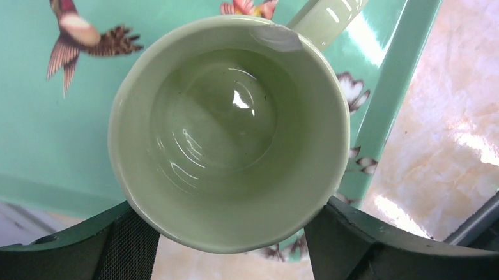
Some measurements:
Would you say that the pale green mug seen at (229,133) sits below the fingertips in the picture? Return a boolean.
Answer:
False.
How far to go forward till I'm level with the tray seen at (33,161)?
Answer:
1.3 in.
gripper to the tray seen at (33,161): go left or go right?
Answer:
Left.
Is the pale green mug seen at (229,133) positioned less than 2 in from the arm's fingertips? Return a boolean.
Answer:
True
